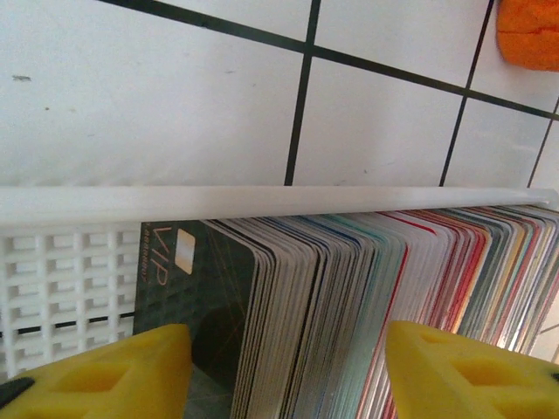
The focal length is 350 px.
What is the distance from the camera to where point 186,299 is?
0.092 meters

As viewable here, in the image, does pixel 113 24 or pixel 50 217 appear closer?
pixel 50 217

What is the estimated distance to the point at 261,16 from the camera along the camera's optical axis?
11.4 cm

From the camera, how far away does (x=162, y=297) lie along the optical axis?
10.2cm

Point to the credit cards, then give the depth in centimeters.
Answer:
[349, 305], 9.4 centimeters

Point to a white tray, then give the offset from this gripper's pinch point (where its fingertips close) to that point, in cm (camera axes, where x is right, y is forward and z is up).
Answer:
(263, 199), offset (-0.6, -0.5, 3.8)

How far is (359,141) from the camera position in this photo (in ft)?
0.497

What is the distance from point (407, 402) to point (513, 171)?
0.680 feet

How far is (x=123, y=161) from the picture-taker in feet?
0.350

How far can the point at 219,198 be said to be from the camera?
0.269 feet

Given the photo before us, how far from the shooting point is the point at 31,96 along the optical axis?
0.091 metres

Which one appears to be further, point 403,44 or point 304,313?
point 403,44

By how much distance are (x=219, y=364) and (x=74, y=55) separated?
0.295 feet

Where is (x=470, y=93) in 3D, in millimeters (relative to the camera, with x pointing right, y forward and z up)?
(100, 179, 62)

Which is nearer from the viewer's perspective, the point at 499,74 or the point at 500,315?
the point at 500,315

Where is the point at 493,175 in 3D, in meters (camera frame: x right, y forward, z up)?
(0.133, 0.213, 0.024)

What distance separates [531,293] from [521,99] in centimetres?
11.8

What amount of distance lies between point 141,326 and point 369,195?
8.7cm

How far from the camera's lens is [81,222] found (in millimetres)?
69
